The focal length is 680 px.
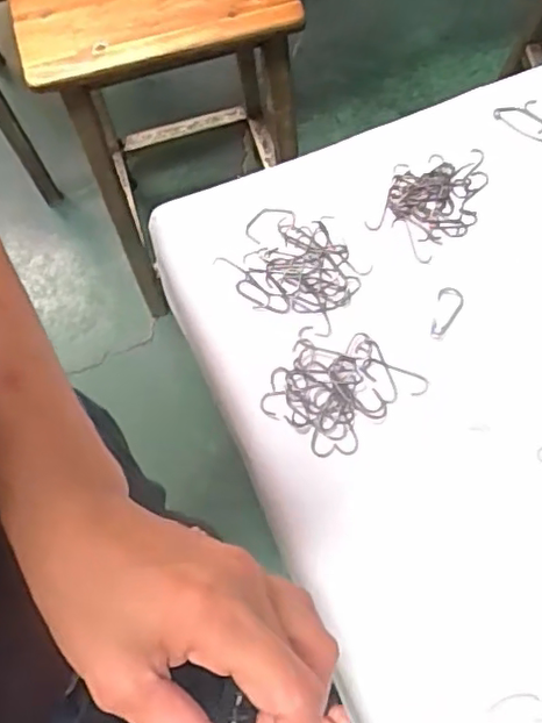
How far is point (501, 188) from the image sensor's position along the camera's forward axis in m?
0.472

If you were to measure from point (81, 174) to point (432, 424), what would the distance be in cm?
106.7

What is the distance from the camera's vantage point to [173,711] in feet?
0.768

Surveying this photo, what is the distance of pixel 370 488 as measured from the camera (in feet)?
1.339

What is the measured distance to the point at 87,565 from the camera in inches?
9.36

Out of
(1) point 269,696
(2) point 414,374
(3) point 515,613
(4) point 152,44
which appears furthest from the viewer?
(4) point 152,44

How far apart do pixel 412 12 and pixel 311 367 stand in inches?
51.99

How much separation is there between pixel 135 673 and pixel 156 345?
1071mm

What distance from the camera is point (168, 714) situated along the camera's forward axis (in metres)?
0.233

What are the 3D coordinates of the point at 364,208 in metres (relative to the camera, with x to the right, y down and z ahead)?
(0.064, -0.105, 0.464)

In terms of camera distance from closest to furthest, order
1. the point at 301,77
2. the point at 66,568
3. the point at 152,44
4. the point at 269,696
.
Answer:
the point at 269,696 < the point at 66,568 < the point at 152,44 < the point at 301,77

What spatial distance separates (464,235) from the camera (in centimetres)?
46.1

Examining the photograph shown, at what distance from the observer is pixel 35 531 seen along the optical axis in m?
0.250

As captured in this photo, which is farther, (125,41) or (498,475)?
(125,41)

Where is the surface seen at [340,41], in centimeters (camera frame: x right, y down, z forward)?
(15.3, -70.8, 148.9)

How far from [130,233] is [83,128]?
0.250 meters

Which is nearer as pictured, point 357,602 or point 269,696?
point 269,696

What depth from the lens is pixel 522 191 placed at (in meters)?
0.471

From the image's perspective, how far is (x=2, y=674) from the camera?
1.030 ft

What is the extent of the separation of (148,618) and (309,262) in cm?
28.2

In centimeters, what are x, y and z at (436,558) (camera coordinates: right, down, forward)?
(9.6, 11.5, 39.6)

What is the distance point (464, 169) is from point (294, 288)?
15.2 cm

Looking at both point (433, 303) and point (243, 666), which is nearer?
point (243, 666)
